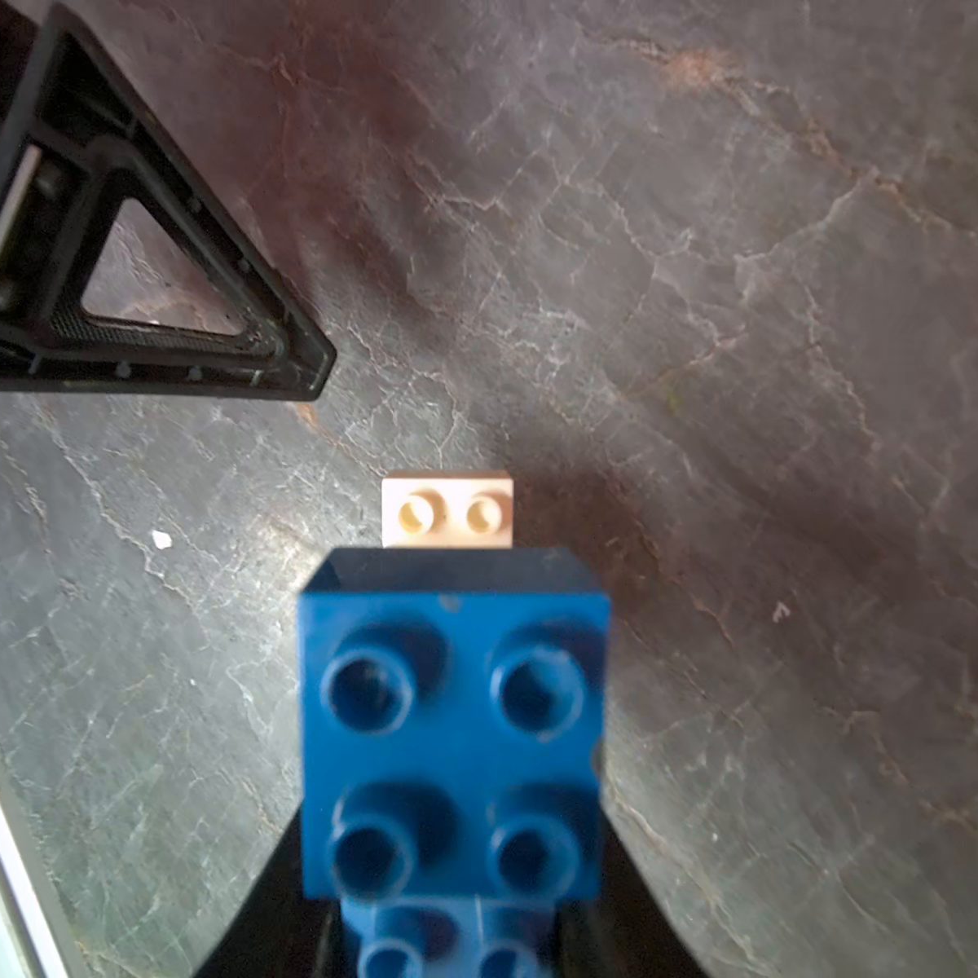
sideways and up-down fingertip shift to the blue brick at (480, 742) ... 0.4 cm to the right; 3.9 cm up
